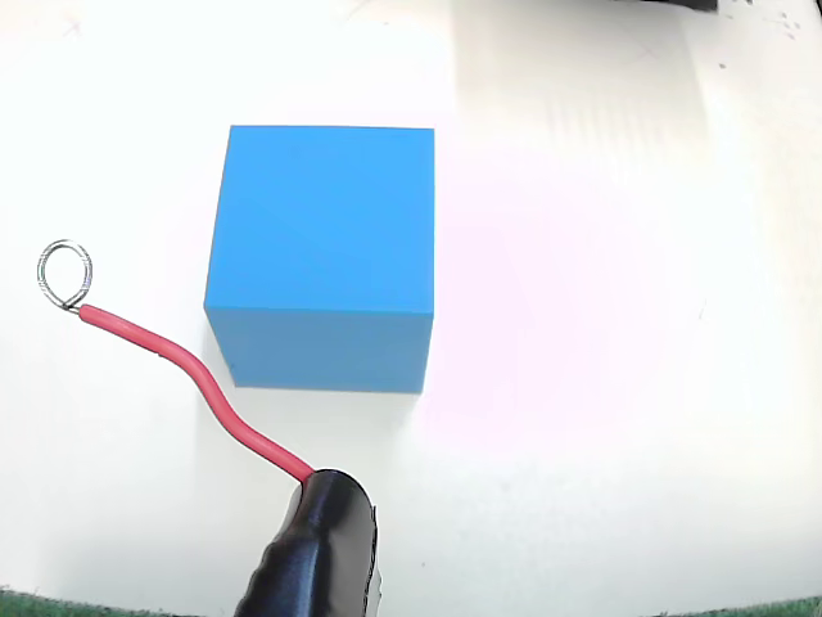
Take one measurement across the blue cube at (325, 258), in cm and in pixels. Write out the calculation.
Real size: about 5.3 cm
Edges: (211, 255), (433, 261)
Apparent size = sqrt((433 - 211)^2 + (261 - 255)^2) = 222 px
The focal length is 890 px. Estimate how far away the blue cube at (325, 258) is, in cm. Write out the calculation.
Depth = focal length * real size / apparent size = 890 * 5.3 / 222 = 21.2 cm
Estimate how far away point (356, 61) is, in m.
0.305
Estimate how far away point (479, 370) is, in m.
0.257
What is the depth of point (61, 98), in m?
0.290
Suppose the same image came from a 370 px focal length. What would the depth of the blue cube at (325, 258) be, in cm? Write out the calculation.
Depth = focal length * real size / apparent size = 370 * 5.3 / 222 = 8.8 cm
